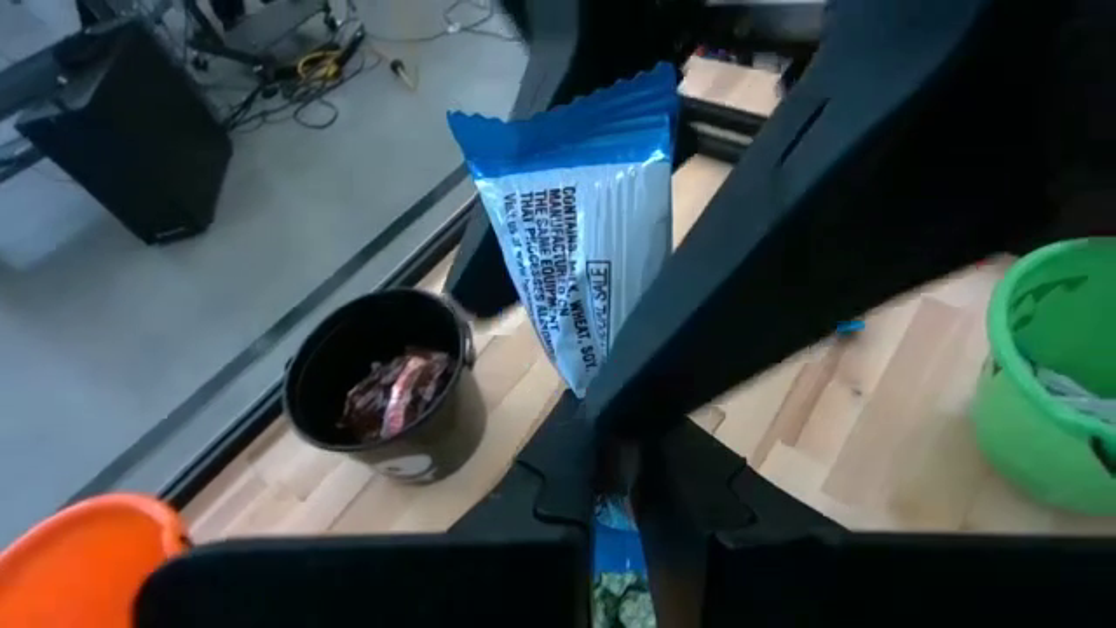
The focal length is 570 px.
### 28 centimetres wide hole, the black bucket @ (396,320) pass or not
Yep

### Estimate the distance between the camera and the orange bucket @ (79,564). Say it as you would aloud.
Thirty-nine centimetres

